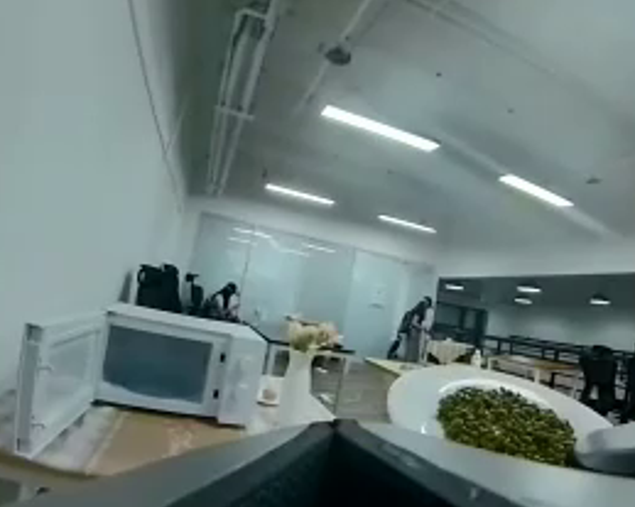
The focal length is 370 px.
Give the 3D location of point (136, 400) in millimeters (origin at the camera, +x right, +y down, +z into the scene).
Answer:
(-473, 385, 875)

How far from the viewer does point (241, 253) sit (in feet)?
17.185

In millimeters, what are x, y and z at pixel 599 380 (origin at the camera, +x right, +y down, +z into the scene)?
(3241, 1486, 3527)

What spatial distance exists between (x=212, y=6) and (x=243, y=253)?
10.868ft

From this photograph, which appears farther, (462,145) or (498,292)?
(498,292)

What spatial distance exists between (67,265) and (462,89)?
12.459ft

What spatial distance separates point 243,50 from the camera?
7.720ft

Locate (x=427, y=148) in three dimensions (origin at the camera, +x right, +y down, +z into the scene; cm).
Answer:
(107.4, -102.9, 343.7)

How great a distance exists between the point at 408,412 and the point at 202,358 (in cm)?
84.3

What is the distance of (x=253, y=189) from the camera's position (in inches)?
210.09

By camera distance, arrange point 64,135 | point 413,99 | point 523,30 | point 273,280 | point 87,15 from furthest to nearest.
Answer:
point 273,280 > point 413,99 > point 523,30 > point 64,135 > point 87,15

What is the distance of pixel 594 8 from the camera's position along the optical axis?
192.2cm

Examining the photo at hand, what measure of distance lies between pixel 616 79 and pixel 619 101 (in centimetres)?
34.4

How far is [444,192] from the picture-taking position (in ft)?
18.386

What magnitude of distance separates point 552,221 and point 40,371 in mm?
6520

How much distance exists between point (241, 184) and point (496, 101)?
357.7 centimetres

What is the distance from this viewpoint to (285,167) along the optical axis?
17.786 ft

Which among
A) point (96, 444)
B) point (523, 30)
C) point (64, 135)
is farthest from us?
point (523, 30)

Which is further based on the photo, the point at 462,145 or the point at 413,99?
the point at 462,145

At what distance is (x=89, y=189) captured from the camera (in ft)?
4.665

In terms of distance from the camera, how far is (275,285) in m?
5.236

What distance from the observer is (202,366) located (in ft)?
3.121

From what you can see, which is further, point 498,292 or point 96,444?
point 498,292
